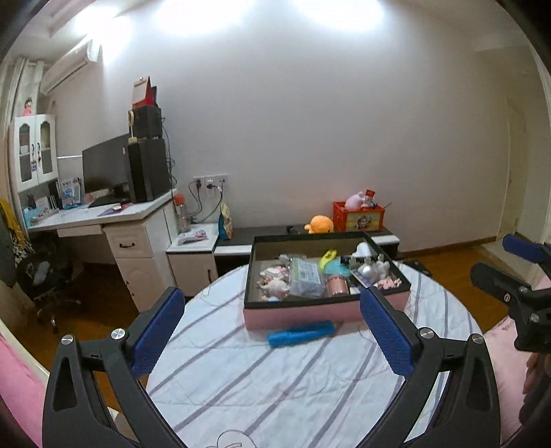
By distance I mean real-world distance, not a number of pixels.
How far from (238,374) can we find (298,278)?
0.607 ft

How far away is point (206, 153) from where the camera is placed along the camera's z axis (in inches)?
52.06

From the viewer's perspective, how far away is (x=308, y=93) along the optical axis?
119.9 cm

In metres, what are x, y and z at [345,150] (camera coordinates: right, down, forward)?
(0.520, -0.534, 1.348)

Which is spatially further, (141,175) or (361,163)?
(361,163)

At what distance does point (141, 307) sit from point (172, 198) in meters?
0.76

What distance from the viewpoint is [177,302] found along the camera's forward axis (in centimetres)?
9.9

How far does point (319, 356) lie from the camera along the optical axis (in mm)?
250

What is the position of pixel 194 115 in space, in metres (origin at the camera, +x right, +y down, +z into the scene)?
(-0.515, -0.752, 1.221)

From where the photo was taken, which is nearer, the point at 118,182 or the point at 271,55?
the point at 271,55

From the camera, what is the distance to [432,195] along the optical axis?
1486mm

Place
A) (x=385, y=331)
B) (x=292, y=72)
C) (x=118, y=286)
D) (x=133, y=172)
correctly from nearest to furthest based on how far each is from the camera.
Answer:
(x=385, y=331) < (x=133, y=172) < (x=292, y=72) < (x=118, y=286)

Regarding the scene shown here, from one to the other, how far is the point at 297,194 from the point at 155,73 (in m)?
1.41

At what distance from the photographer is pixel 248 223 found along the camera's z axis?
151.6 centimetres

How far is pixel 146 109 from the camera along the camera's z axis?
3.101 feet

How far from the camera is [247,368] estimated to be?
23.7 cm

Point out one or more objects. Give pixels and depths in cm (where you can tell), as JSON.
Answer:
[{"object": "striped white cloth", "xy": [276, 379], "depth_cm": 22.0}, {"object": "yellow marker", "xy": [328, 255]}, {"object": "blue cylinder", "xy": [301, 333], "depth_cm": 28.2}, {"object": "clear plastic case", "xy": [305, 276]}]

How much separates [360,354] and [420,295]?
194 mm
